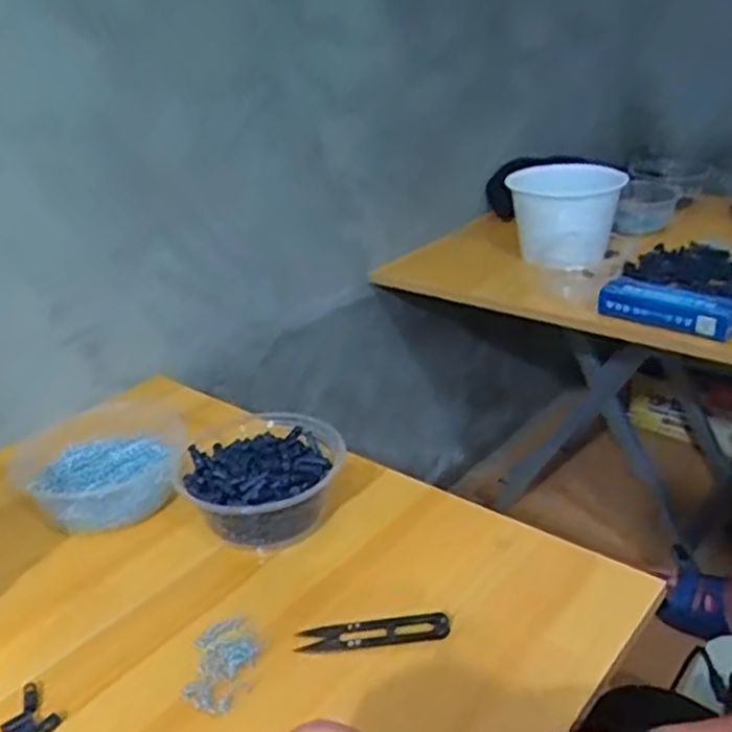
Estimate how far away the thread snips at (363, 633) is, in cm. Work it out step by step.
Opposite edges: (296, 647), (450, 628)
True size ≈ 10.2 cm
Size in pixels = √((450 - 296)² + (647 - 628)²) = 155 px
Focal length ≈ 780 px
Depth = focal length · true size / size in pixels = 780 · 10.2 / 155 = 51.3 cm
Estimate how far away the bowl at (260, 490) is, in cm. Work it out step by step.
Opposite edges: (176, 472), (340, 472)
True size ≈ 13.1 cm
Size in pixels = 340 - 176 = 164 px
Depth = focal length · true size / size in pixels = 780 · 13.1 / 164 = 62.3 cm
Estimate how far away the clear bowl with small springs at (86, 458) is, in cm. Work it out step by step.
Opposite edges: (8, 464), (178, 464)
True size ≈ 14.7 cm
Size in pixels = 178 - 8 = 170 px
Depth = focal length · true size / size in pixels = 780 · 14.7 / 170 = 67.4 cm
